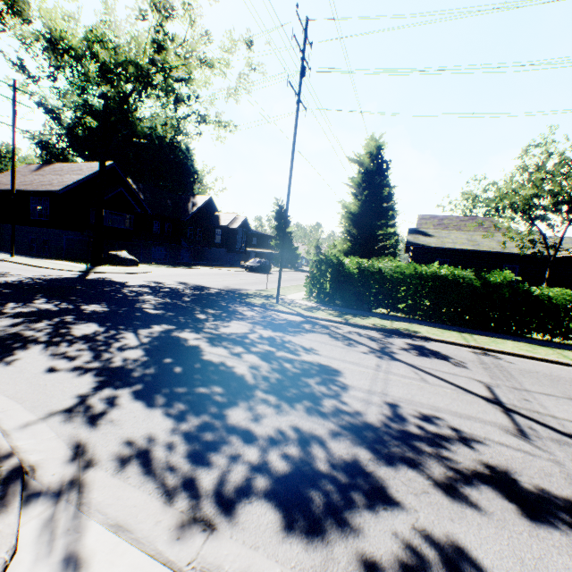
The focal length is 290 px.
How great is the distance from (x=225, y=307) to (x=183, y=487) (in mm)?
8804

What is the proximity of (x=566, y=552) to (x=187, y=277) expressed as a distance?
20617mm

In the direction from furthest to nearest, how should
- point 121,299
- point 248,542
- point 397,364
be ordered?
point 121,299, point 397,364, point 248,542

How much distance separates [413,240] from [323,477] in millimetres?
26300

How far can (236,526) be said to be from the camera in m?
2.28

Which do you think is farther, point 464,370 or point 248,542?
point 464,370

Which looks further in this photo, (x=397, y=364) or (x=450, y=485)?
(x=397, y=364)

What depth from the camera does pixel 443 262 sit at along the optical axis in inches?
1336

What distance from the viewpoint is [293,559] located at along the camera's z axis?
208 cm

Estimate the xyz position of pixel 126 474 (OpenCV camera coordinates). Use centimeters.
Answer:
(-150, 177, 269)

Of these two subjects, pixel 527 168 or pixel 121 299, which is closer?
pixel 121 299

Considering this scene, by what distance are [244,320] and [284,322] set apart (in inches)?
54.7

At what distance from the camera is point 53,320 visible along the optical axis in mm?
7199

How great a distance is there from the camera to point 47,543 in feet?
6.61

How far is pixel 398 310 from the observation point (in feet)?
43.0

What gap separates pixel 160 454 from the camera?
9.80 feet

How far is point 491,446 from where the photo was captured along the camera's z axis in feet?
12.4

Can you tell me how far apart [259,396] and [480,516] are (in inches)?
113

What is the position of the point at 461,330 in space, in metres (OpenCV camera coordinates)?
(6.95, 1.75, 11.31)

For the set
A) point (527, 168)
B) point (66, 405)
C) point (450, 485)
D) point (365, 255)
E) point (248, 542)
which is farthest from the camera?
point (365, 255)

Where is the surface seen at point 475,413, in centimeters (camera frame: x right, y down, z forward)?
(308, 208, 466)

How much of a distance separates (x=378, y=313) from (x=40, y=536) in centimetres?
1272

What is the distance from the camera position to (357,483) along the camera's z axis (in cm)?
287
